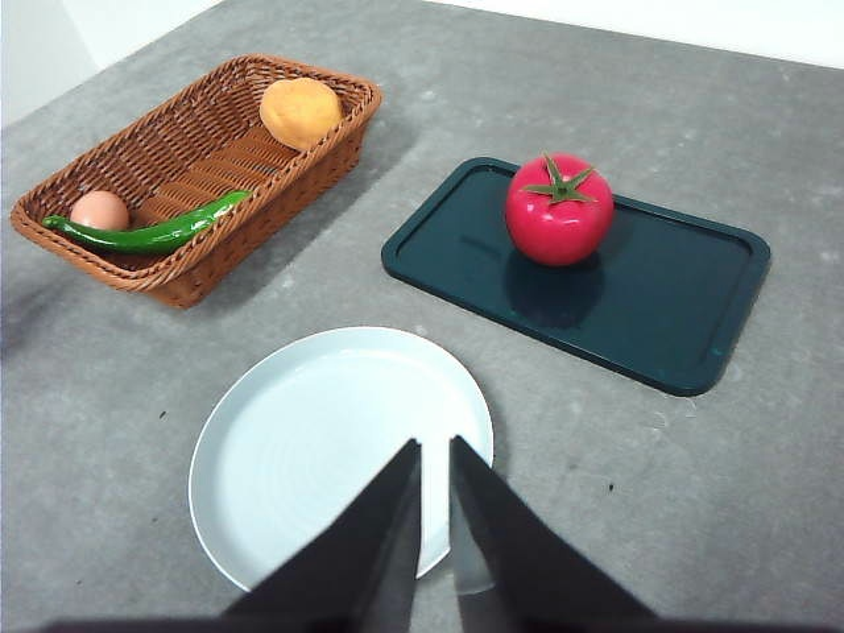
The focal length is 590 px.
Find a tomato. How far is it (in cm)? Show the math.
Location: (558, 209)
Opposite edges: (559, 153), (559, 265)
Apparent span = 265 - 153 = 112 px
Real span ≈ 8.3 cm
Distance = focal length × real span / apparent span = 590 × 8.3 / 112 = 43.7 cm
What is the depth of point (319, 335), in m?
0.418
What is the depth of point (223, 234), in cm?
43.7
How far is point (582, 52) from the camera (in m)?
0.678
